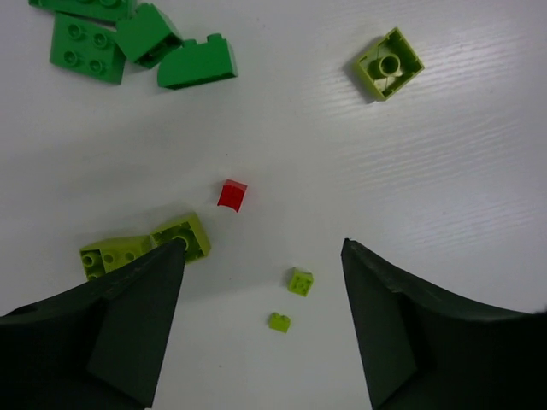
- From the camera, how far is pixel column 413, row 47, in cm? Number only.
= 22.5
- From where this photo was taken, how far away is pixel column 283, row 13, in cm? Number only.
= 22.0
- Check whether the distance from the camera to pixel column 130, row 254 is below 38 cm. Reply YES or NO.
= YES
